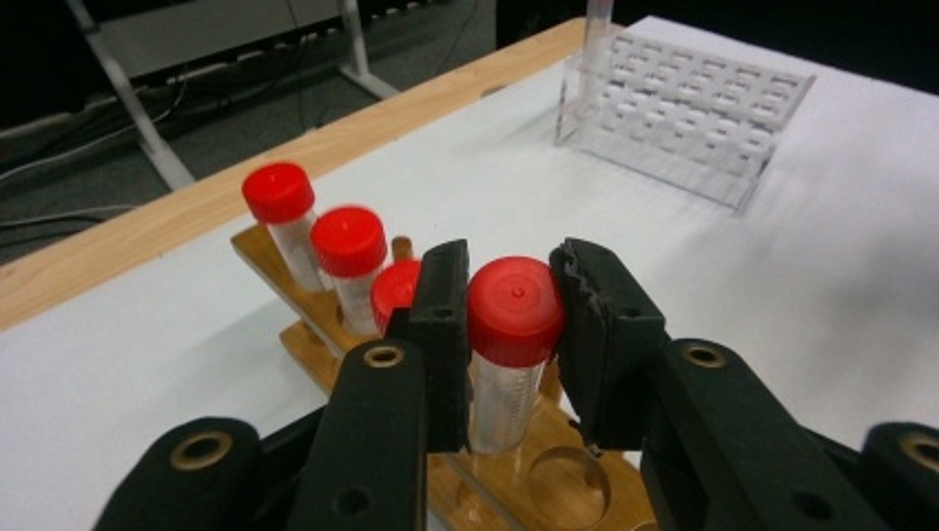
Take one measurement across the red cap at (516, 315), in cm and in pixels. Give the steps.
Physical size: about 2.0 cm
Edge pixels: (516, 257), (516, 366)
Size in pixels = 366 - 257 = 109 px
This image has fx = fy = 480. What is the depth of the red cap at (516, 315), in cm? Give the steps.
Distance from the camera = focal length * physical size / size in pixels = 480 * 2.0 / 109 = 8.8 cm
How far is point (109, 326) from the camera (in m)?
0.281
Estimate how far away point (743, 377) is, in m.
0.065
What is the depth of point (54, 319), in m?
0.285
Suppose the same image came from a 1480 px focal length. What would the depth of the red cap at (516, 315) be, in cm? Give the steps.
Distance from the camera = focal length * physical size / size in pixels = 1480 * 2.0 / 109 = 27.2 cm
